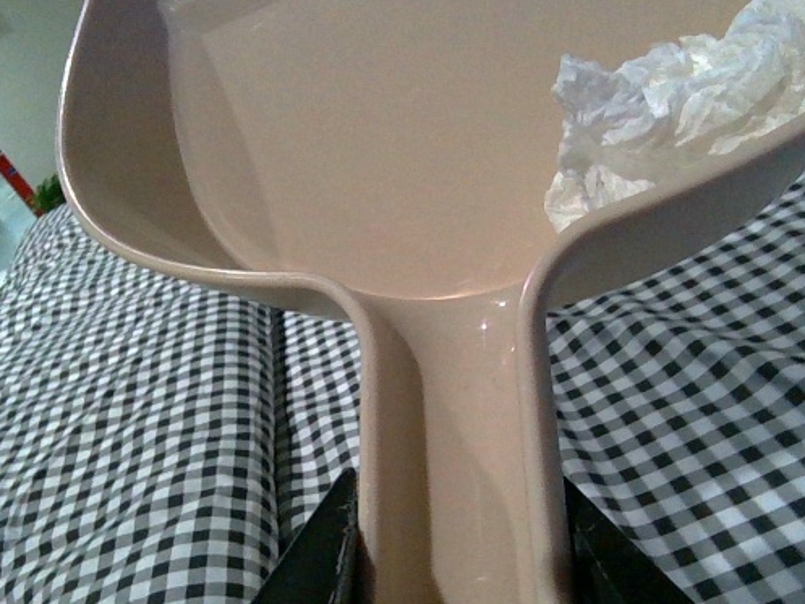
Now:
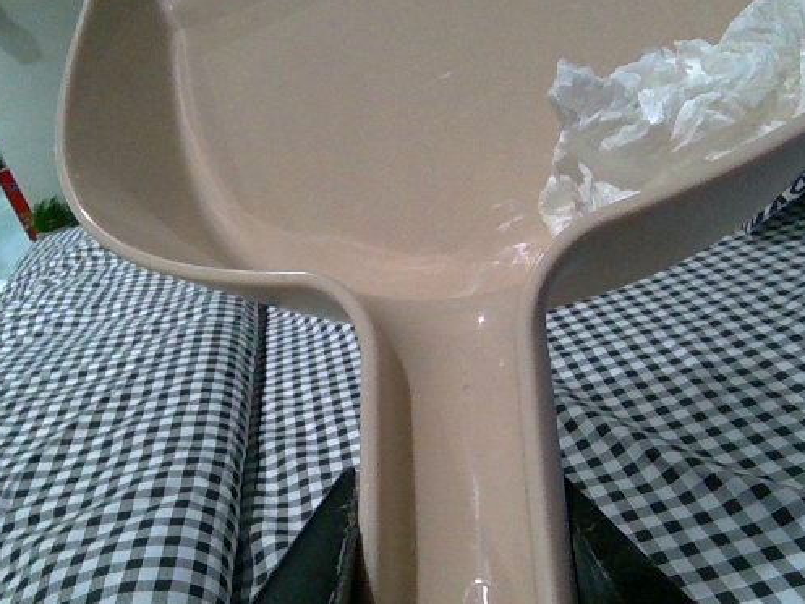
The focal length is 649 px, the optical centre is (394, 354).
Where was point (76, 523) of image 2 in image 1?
[89, 551]
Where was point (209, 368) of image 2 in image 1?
[219, 339]
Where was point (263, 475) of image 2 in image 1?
[298, 452]
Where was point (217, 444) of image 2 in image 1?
[238, 429]
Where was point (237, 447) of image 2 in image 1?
[262, 428]
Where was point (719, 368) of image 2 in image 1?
out of view
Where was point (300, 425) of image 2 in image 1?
[331, 387]
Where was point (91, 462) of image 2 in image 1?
[101, 470]
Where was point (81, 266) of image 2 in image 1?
[75, 243]
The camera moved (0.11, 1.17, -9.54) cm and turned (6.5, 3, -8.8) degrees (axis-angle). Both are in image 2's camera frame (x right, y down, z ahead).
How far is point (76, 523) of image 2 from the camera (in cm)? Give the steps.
In image 1: (89, 551)
Lens distortion: small
Corrected for the turn = (89, 551) rotated by (-6.5, -3, 8.8) degrees = (-1, 585)
Shift in x = -1 - 76 = -77 px
Pixels from centre = -1 - 394 = -395 px
Depth = (focal length * move right - pixels from centre * move ahead) / shift = (649 * 0.11 - (-395) * (-9.54)) / (-77) = (71.39 - 3768.3) / (-77) = -3696.91 / (-77) = 48.0 cm
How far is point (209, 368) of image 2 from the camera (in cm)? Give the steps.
In image 1: (219, 339)
Lens distortion: small
Corrected for the turn = (219, 339) rotated by (-6.5, -3, 8.8) degrees = (181, 383)
Shift in x = 181 - 209 = -28 px
Pixels from centre = 181 - 394 = -213 px
Depth = (focal length * move right - pixels from centre * move ahead) / shift = (649 * 0.11 - (-213) * (-9.54)) / (-28) = (71.39 - 2032.02) / (-28) = -1960.63 / (-28) = 70.0 cm
